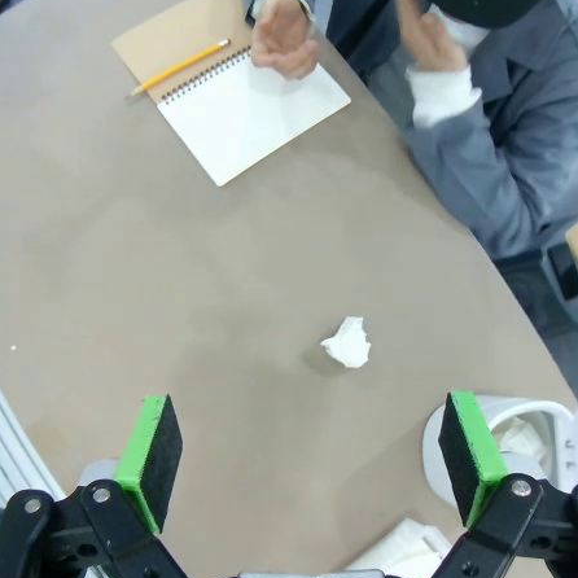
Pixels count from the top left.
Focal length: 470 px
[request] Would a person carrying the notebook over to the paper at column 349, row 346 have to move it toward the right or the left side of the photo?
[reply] right
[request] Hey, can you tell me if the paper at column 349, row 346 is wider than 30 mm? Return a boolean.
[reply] true
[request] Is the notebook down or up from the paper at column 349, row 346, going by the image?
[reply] up
